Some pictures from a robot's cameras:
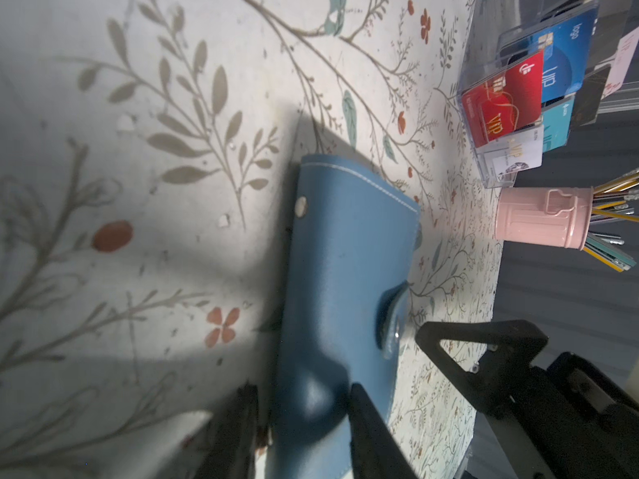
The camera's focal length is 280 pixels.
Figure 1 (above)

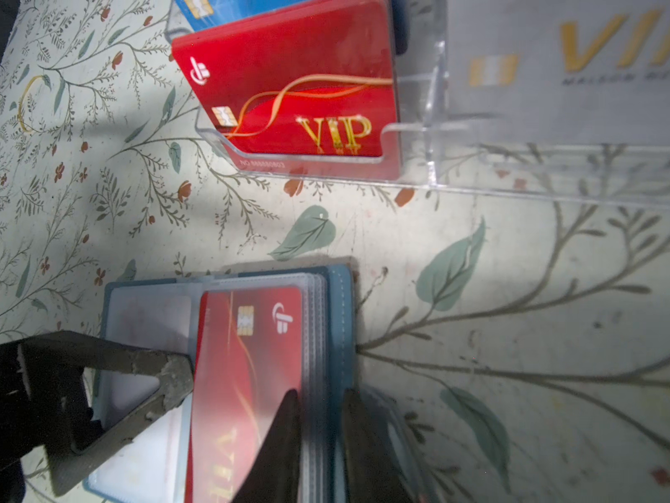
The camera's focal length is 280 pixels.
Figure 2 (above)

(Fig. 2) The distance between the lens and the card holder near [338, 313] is 4.1 in.
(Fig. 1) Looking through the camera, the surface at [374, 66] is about 5.2 in away.
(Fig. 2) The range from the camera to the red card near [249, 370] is 4.2 in.
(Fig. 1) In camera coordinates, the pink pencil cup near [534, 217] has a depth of 18.5 in.
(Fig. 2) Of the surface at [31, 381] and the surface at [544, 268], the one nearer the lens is the surface at [544, 268].
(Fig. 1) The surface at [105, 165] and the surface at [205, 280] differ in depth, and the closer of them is the surface at [105, 165].
